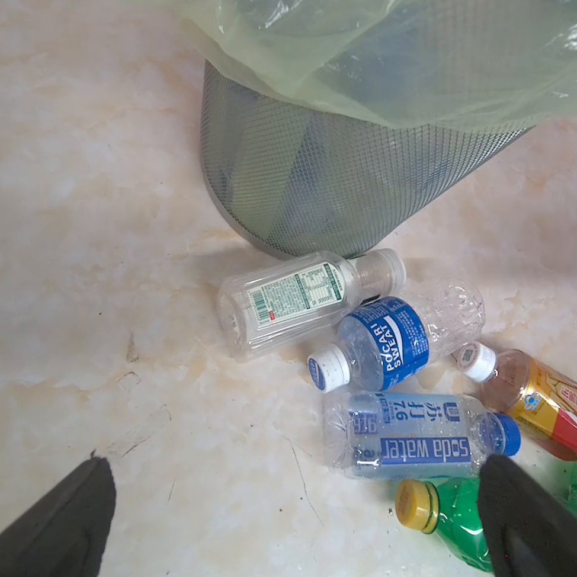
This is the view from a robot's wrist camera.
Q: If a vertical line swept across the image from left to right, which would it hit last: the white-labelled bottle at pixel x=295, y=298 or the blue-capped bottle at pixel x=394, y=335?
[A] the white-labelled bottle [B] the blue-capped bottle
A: [B] the blue-capped bottle
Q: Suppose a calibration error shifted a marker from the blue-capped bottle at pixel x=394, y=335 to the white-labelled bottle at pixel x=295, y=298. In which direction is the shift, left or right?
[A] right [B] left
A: [B] left
